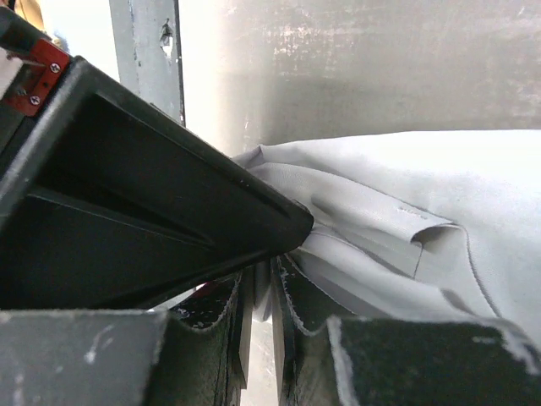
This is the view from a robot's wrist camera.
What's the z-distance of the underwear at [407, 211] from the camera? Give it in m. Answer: ~0.097 m
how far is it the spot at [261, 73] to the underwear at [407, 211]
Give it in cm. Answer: ~8.3 cm
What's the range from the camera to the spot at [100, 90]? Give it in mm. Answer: ~71 mm
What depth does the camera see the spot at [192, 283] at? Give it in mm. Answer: ~96 mm
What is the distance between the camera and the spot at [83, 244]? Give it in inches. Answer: ~3.1 in
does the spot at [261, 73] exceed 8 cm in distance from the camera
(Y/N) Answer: Y
